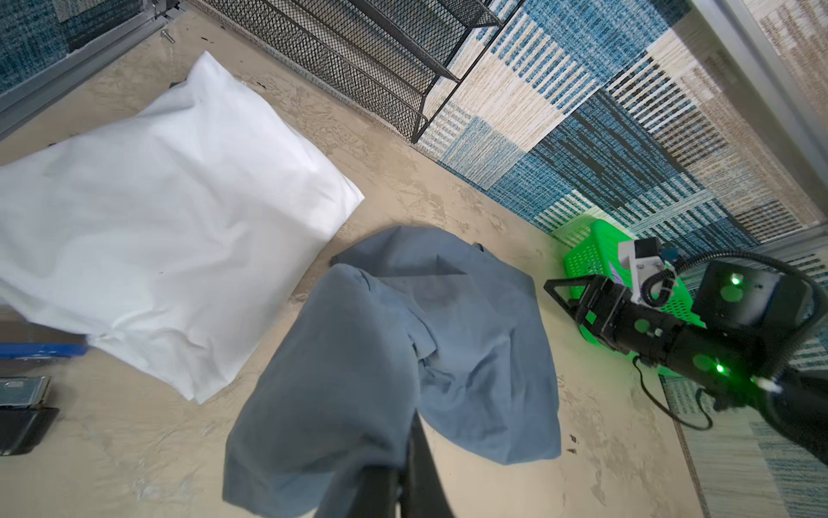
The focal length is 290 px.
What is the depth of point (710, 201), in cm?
58.1
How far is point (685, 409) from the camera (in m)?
0.659
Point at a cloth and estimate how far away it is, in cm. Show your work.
Location: (170, 220)
Edge pixels: (74, 332), (249, 89)
Size in the image = √((249 − 74)² + (332 − 89)²) = 299 px
Physical size ≈ 26.1 cm
Distance = focal length × physical size / size in the image = 290 × 26.1 / 299 = 25.3 cm
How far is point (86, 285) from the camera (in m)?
0.207
